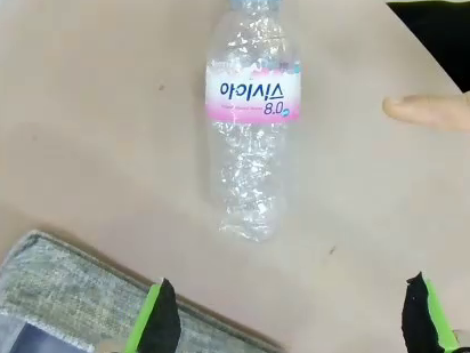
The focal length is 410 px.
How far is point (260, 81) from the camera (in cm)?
22.5
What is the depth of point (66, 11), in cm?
23.2
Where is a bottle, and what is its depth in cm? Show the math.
Position in the image: (252, 115)
Endpoints: (204, 104), (300, 104)
Apparent size = 300 - 204 = 96 px
True size ≈ 5.7 cm
Distance from the camera = focal length · true size / apparent size = 410 · 5.7 / 96 = 24.3 cm
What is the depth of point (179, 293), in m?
0.331
